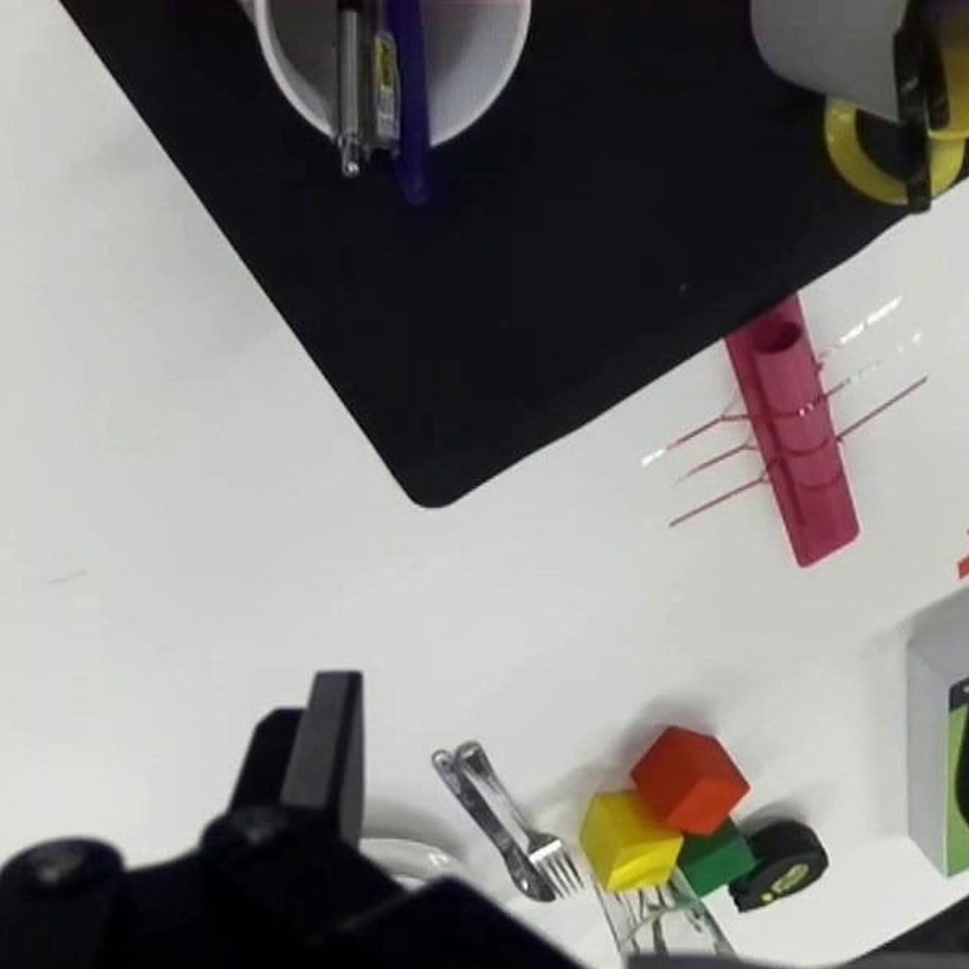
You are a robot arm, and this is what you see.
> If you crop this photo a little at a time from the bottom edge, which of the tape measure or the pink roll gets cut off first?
The tape measure
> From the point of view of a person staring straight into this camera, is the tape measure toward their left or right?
Left
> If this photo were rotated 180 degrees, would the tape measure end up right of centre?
No
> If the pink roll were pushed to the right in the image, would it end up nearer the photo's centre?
No
